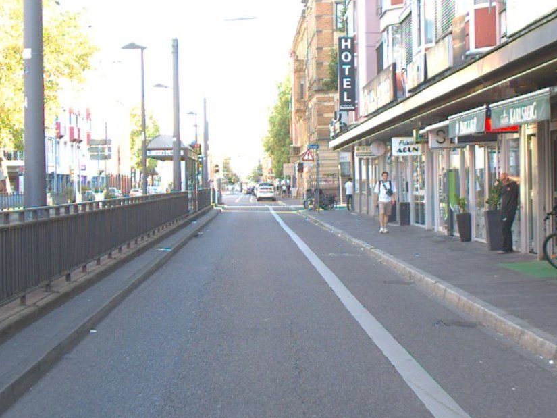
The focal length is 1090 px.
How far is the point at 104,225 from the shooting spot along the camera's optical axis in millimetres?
17469

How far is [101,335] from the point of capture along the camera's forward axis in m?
11.0

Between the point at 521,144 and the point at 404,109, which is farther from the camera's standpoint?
the point at 404,109

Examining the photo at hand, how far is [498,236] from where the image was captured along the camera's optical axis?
23.0m

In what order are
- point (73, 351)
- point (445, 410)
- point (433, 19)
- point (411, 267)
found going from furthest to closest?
point (433, 19) → point (411, 267) → point (73, 351) → point (445, 410)

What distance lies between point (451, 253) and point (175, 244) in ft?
21.9

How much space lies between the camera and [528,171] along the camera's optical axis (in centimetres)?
2124

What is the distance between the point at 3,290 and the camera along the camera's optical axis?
404 inches

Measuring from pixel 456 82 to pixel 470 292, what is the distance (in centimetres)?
855

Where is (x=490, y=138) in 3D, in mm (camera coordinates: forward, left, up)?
(24644, -4785, 1507)

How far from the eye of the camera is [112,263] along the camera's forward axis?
17.1 metres

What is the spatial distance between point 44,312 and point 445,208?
2006cm

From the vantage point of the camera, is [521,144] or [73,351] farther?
[521,144]

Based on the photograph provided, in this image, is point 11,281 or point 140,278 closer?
point 11,281

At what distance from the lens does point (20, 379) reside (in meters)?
8.00

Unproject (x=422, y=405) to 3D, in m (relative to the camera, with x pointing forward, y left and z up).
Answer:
(7.73, -1.02, -1.32)

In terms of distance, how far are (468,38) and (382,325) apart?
527 inches

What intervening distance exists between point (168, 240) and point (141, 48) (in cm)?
462

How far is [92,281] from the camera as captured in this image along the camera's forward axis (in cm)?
1504

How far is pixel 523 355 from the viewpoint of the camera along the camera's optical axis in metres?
10.1

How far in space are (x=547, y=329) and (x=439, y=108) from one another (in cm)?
1891

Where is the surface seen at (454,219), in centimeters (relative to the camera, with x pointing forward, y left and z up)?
(2905, -468, -25)

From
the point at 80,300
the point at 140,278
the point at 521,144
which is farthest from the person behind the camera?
the point at 521,144
